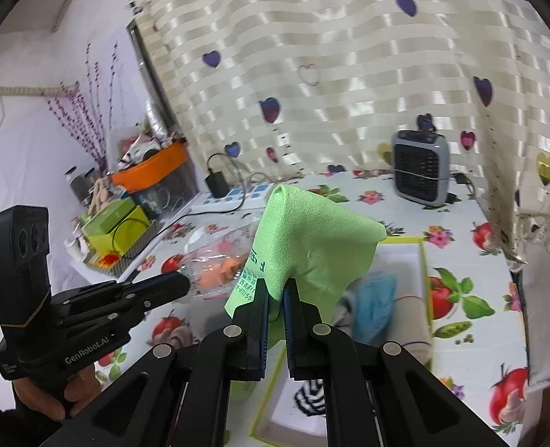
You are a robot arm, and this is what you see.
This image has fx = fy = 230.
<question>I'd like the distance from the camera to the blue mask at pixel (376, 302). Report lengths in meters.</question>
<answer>0.164 m</answer>
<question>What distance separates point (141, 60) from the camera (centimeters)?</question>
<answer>45.7 cm</answer>
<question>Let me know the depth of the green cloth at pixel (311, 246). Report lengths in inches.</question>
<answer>4.3 in</answer>
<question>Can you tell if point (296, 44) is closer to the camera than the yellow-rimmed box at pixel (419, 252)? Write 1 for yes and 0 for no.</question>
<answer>0</answer>
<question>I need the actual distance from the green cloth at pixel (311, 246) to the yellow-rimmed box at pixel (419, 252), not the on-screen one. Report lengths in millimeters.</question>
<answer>194 mm</answer>
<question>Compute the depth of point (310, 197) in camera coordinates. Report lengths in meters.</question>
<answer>0.105 m</answer>
